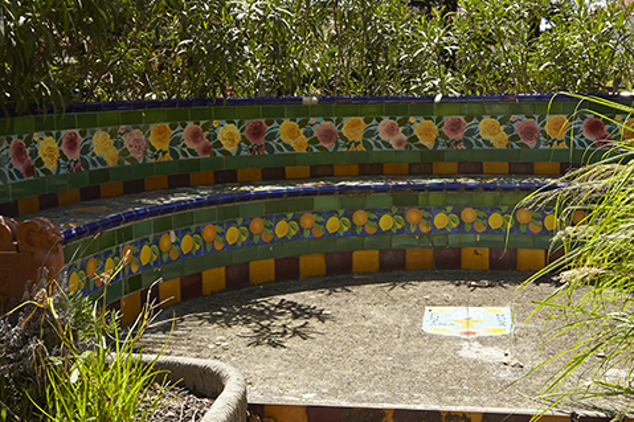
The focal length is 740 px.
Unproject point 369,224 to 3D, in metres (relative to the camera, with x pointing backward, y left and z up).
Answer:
(-4.71, -0.34, -0.08)

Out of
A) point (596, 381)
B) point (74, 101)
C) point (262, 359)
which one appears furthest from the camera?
point (74, 101)

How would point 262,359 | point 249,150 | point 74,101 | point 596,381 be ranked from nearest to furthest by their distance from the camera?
1. point 596,381
2. point 262,359
3. point 74,101
4. point 249,150

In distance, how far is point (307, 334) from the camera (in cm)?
352

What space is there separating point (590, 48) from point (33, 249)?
4622 millimetres

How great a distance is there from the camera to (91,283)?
3384 millimetres

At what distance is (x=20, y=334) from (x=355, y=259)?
272 centimetres

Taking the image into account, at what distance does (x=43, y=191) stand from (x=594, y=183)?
9.40 feet

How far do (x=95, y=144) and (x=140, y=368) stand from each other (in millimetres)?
2337

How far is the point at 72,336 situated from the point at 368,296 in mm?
2201

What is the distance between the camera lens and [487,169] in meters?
5.38

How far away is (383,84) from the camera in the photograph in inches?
233

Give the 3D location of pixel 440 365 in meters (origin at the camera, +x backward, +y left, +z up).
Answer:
(-3.06, -0.51, -0.64)

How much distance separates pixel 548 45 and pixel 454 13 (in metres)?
0.95

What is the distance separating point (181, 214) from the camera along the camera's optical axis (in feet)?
13.3

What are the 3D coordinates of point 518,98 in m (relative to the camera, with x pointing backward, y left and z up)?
(-5.23, -1.45, 0.81)

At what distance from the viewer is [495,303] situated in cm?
399

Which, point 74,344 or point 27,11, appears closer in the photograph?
point 74,344

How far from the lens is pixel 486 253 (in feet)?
15.6

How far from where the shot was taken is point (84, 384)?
1920 mm

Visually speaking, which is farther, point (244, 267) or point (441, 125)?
point (441, 125)

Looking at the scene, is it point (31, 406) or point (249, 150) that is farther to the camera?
point (249, 150)

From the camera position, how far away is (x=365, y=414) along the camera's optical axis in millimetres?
2518
